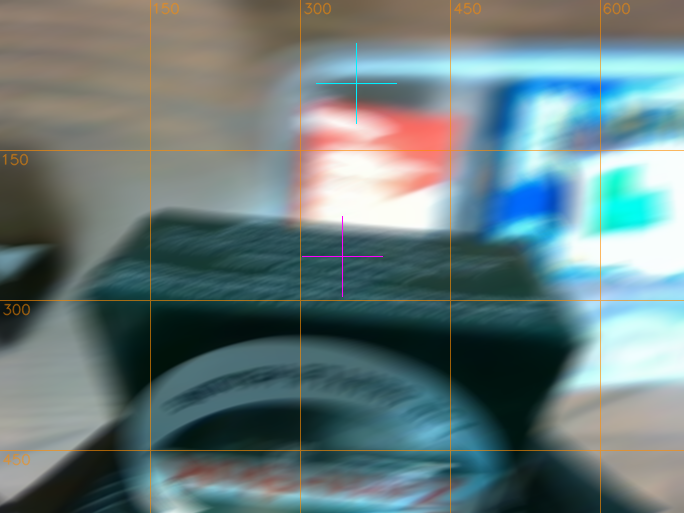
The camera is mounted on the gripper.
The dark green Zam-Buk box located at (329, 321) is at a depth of 5.7 centimeters.
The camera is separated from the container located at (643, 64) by 26.3 centimeters.
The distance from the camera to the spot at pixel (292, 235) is 7.3 centimeters.
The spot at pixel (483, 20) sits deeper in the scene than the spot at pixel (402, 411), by 17.6 centimeters.
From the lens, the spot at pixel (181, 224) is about 7.3 centimeters away.
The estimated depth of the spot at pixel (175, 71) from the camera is 22.0 centimeters.
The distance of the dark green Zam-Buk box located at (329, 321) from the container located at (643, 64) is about 28.6 centimeters.
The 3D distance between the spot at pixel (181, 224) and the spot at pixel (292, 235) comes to 1.8 centimeters.
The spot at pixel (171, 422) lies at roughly 6.5 centimeters from the camera.
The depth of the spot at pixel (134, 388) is 6.3 centimeters.
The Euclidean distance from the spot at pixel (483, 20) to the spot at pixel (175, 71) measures 15.6 centimeters.
